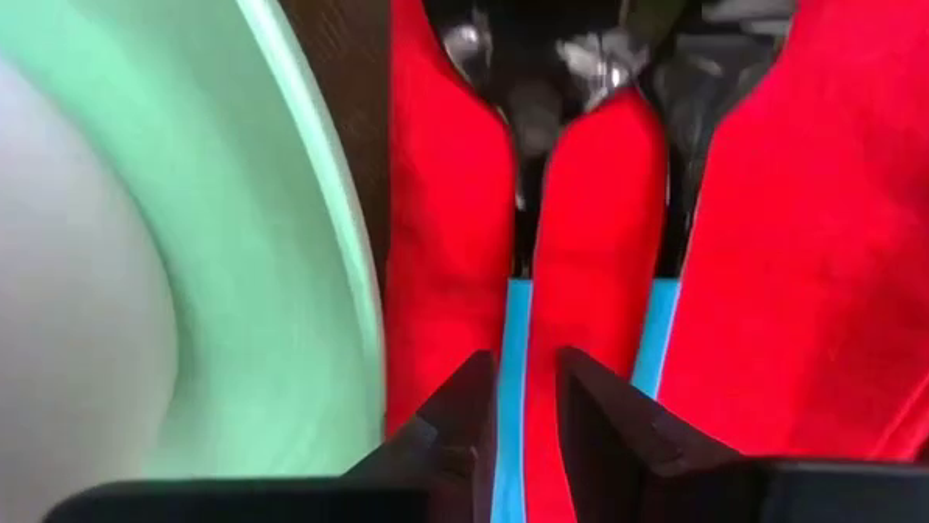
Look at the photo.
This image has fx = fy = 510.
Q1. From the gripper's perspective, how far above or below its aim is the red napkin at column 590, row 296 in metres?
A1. 0.016m up

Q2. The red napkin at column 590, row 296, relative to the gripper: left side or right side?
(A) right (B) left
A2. (A) right

